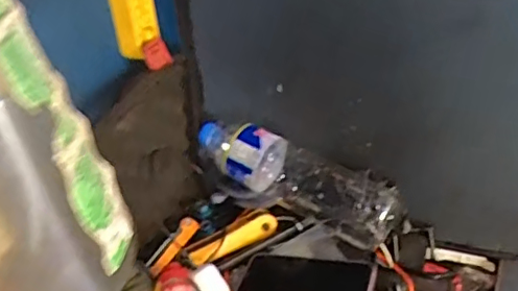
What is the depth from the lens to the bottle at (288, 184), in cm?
76.3
